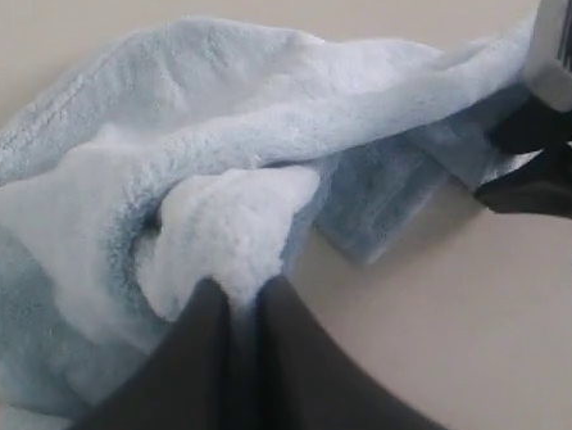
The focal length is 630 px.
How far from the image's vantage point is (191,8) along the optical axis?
413mm

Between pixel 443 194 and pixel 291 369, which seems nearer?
pixel 291 369

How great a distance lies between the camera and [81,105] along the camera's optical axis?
1.161 ft

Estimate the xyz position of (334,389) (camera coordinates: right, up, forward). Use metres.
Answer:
(0.006, -0.021, 0.078)

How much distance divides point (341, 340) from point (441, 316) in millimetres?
61

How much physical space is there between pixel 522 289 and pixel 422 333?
0.222ft

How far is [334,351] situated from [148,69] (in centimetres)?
30.3

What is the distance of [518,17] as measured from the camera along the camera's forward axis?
1.471ft

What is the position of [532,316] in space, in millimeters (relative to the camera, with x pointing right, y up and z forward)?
(141, -58, 382)

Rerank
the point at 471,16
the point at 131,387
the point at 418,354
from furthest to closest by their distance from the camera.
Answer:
the point at 471,16, the point at 418,354, the point at 131,387

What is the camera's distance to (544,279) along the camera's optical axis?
39.0 centimetres

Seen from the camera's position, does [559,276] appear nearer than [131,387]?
No

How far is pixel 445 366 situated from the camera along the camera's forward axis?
0.365m

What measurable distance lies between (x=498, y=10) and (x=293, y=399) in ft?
1.417

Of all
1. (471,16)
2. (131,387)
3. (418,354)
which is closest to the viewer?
(131,387)

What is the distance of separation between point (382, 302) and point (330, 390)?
0.298 m

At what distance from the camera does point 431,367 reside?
1.193 feet

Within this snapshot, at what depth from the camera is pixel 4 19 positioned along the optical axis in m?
0.392

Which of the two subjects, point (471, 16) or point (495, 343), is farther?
point (471, 16)

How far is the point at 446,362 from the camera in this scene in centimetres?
36.6

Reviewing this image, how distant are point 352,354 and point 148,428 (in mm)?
301

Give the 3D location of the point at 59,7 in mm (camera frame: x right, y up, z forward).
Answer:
(-148, 136, 401)

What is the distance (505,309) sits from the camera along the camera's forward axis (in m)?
0.380
